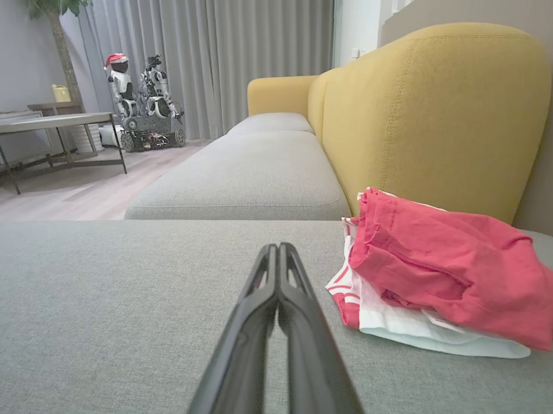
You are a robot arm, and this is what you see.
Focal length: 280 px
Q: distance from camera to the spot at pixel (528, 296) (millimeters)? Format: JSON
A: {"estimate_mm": 203}
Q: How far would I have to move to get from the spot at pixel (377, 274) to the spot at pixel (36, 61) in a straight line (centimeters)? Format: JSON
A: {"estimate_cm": 380.0}
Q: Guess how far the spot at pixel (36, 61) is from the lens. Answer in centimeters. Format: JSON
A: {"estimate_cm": 276.8}
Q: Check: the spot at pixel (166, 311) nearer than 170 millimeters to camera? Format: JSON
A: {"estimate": false}
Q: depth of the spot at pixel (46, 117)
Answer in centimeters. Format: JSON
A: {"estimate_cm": 257.8}
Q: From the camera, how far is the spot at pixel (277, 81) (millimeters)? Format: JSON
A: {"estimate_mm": 2843}
